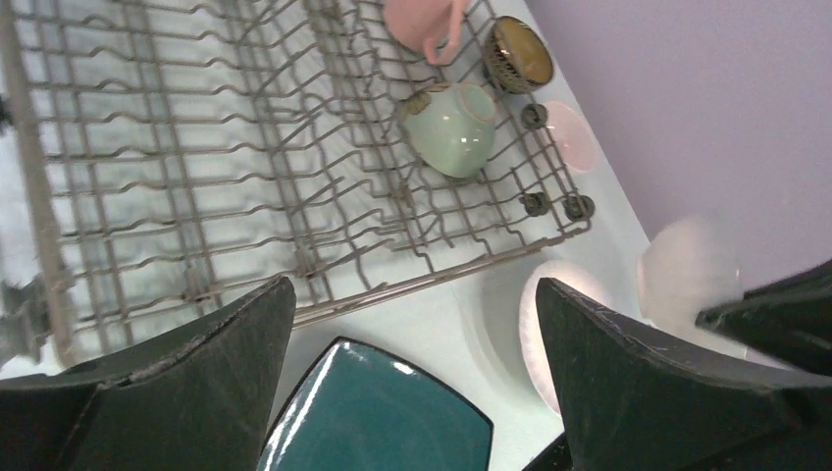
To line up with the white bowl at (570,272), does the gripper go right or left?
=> right
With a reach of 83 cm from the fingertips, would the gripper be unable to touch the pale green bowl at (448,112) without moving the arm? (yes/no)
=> no
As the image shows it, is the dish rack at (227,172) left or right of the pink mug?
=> left
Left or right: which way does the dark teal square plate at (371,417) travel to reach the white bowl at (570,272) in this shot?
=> right
